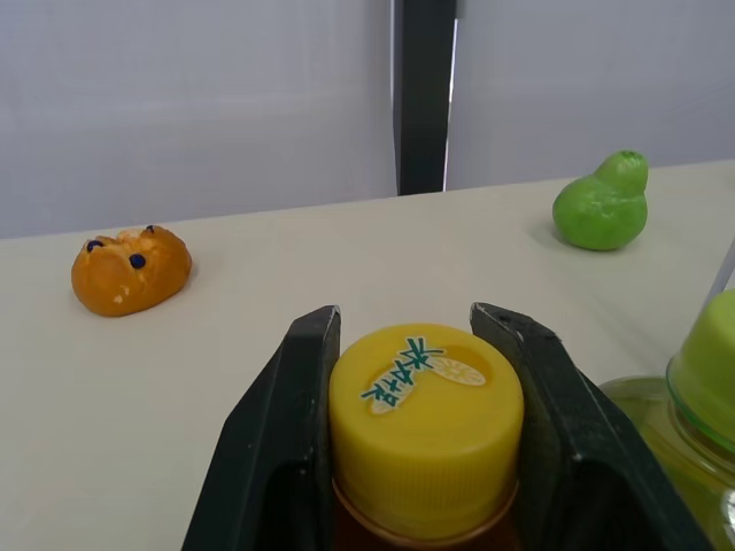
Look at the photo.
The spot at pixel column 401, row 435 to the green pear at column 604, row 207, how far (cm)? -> ~38.4 cm
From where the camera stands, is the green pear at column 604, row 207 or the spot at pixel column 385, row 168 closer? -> The green pear at column 604, row 207
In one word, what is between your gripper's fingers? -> Bottle
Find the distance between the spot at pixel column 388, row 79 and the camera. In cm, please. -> ~60.2 cm
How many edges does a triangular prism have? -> A triangular prism has nine edges.
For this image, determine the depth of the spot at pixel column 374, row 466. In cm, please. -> ~6.3 cm
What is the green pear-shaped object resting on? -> The green pear-shaped object is on a pale, flat surface.
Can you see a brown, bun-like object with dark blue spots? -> Yes, a brown, bun-like object with dark blue spots is in view.
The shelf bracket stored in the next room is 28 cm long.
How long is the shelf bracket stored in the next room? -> 28 cm
